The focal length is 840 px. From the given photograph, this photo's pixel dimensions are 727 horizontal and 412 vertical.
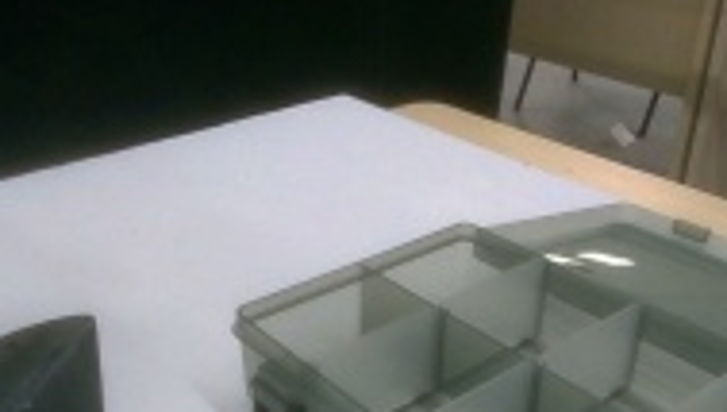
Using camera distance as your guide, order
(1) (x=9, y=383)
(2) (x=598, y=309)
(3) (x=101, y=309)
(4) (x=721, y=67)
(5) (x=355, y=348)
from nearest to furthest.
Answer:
(1) (x=9, y=383) < (5) (x=355, y=348) < (2) (x=598, y=309) < (3) (x=101, y=309) < (4) (x=721, y=67)

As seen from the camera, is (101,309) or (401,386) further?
(101,309)

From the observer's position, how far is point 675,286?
1.359 ft

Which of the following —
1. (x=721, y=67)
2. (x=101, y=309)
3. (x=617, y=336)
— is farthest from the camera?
(x=721, y=67)

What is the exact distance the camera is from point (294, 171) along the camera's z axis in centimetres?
55.6

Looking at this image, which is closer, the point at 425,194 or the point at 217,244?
the point at 217,244

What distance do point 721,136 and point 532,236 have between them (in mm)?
1545

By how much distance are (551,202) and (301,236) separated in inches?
6.24

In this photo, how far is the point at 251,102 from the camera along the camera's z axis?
1.247 meters

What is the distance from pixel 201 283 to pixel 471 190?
192 mm

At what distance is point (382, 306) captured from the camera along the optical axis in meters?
0.349

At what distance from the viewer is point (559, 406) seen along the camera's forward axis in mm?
285

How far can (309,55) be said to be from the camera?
1.293m

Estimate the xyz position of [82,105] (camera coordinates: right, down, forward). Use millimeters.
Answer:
(-357, -125, 1072)

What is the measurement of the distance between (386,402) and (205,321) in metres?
0.109

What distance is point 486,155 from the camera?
1.923ft

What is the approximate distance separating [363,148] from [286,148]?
0.177 feet

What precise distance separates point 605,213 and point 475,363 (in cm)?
18.6

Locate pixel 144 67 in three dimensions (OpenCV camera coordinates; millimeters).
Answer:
(-287, -178, 1113)

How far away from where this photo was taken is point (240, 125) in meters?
0.630

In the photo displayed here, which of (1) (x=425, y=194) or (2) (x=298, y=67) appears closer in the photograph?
(1) (x=425, y=194)

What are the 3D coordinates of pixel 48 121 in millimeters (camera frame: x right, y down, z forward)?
(-393, -103, 1048)

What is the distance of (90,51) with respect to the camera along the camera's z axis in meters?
1.060
